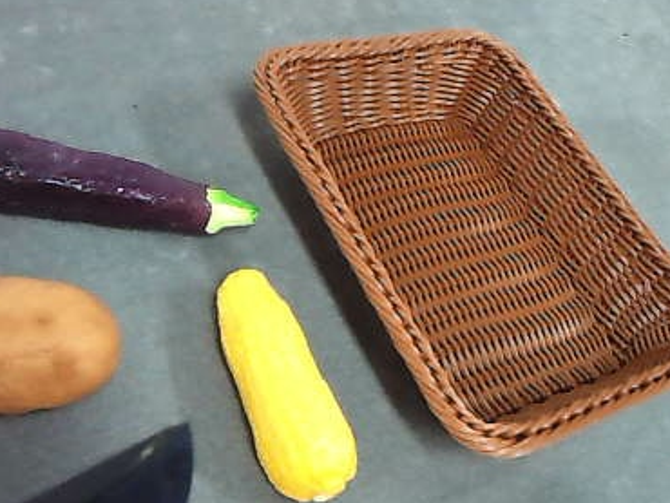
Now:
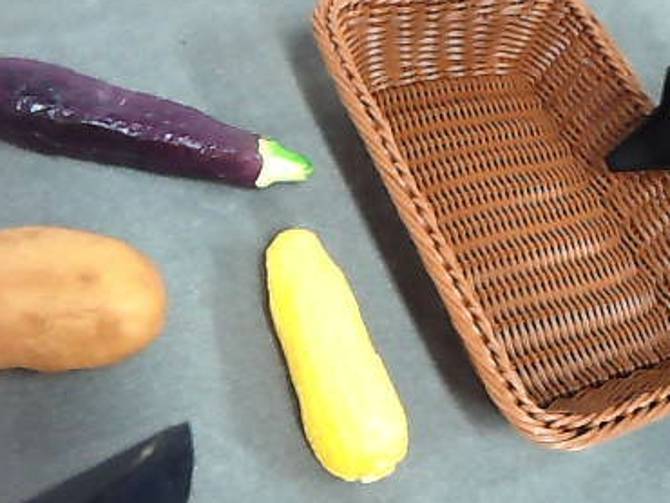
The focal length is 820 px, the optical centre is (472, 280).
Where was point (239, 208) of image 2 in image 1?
[192, 255]
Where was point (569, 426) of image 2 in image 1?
[508, 434]
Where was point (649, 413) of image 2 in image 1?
[584, 418]
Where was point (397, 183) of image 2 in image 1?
[337, 221]
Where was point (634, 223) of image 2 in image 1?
[570, 248]
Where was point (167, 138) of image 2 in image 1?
[119, 192]
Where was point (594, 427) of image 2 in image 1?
[532, 434]
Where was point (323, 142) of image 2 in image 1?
[270, 189]
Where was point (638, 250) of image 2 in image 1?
[575, 273]
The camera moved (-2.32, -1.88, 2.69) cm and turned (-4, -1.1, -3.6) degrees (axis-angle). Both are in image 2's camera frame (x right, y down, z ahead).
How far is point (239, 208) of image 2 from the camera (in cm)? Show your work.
In image 1: (192, 255)
Lens distortion: small
Corrected for the turn = (192, 255) rotated by (4, 1.1, 3.6) degrees = (212, 181)
Shift in x = 212 − 239 = -27 px
Pixels from centre = 212 − 472 = -260 px
Depth = (focal length × move right − pixels from centre × move ahead) / shift = (820 × (-2.32) − (-260) × 2.69) / (-27) = (-1902.4 − (-699.4)) / (-27) = -1203 / (-27) = 44.6 cm
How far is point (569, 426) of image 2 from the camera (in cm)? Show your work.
In image 1: (508, 434)
Lens distortion: small
Corrected for the turn = (508, 434) rotated by (4, 1.1, 3.6) degrees = (515, 378)
Shift in x = 515 − 569 = -54 px
Pixels from centre = 515 − 472 = 43 px
Depth = (focal length × move right − pixels from centre × move ahead) / shift = (820 × (-2.32) − 43 × 2.69) / (-54) = (-1902.4 − 115.67) / (-54) = -2018.07 / (-54) = 37.4 cm
